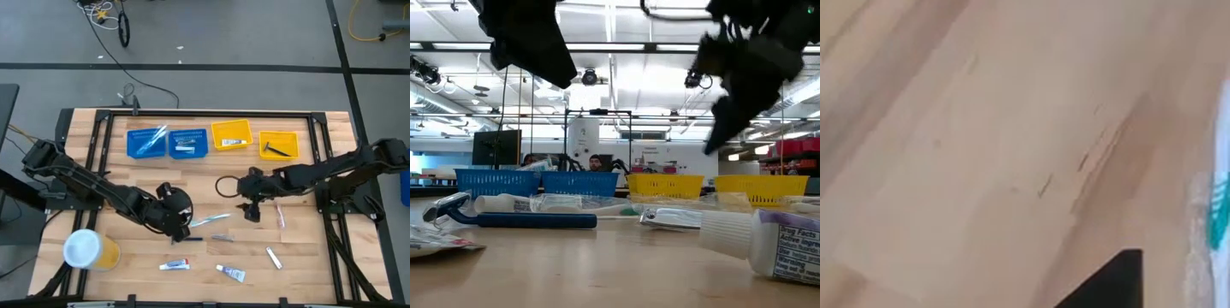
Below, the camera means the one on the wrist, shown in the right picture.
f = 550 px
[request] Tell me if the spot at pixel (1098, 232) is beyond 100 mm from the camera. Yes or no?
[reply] Yes.
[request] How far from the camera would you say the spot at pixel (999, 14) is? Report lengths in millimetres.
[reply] Its depth is about 317 mm.
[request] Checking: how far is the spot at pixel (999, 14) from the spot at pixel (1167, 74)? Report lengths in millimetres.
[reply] It's about 99 mm.
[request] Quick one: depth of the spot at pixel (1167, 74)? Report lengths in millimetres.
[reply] About 284 mm.
